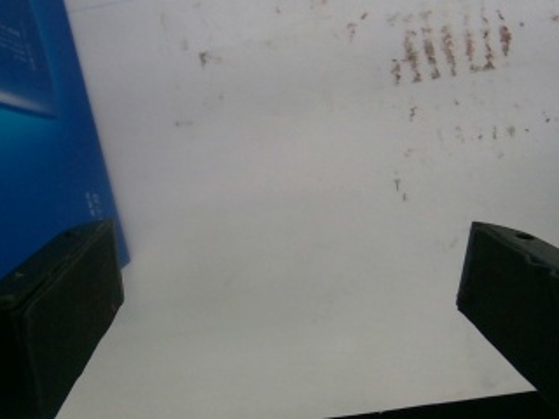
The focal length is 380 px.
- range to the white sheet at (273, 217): 25 cm.
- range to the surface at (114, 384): 27 cm.
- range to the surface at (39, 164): 16 cm.
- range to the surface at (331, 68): 23 cm.
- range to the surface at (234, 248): 25 cm.
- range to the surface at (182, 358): 27 cm.
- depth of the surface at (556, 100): 25 cm.
